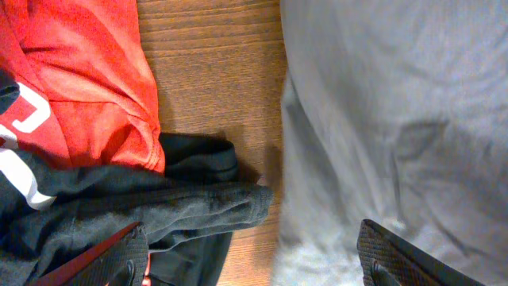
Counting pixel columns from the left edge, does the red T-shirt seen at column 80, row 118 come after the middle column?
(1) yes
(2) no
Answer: (2) no
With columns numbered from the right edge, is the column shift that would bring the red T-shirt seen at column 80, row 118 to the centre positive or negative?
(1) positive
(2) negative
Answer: (2) negative
